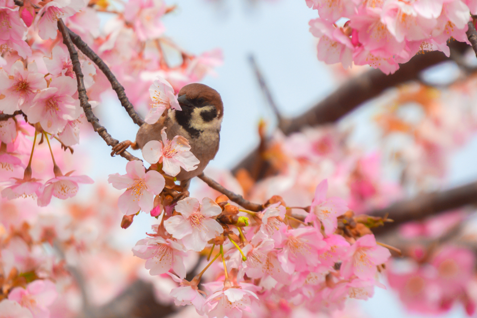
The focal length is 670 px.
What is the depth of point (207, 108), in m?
0.507
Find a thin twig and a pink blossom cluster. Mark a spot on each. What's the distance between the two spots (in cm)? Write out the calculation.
Thin twig: at (83, 91), depth ≈ 39.8 cm
Pink blossom cluster: at (262, 255), depth ≈ 39.4 cm
Difference in the image plane ≈ 14.3 cm
Depth difference = 39.8 − 39.4 = 0.4 cm
Straight-line distance = √(difference in the image plane² + depth difference²) = √(14.3² + 0.4²) = 14.3 cm
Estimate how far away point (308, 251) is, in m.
0.410
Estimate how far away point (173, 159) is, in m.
0.376
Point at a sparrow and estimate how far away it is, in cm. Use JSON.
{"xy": [187, 126], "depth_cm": 48.2}
